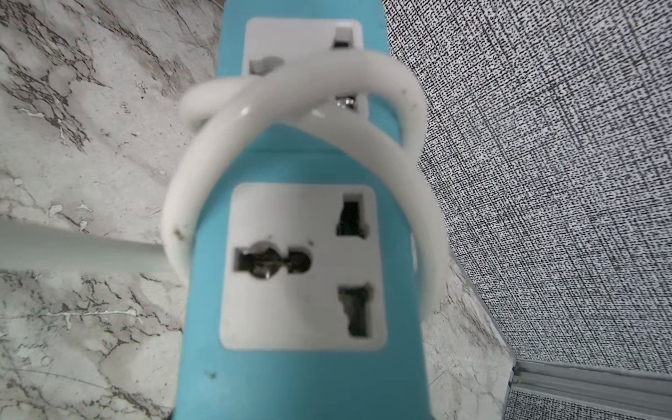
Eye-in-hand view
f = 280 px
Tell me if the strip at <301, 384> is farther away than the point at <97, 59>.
no
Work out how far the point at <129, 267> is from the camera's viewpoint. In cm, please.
19.6cm
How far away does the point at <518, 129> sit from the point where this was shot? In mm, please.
345mm
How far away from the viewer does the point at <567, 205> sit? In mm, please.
352mm
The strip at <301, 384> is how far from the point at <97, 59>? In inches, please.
11.9in
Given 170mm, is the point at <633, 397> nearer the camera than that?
no
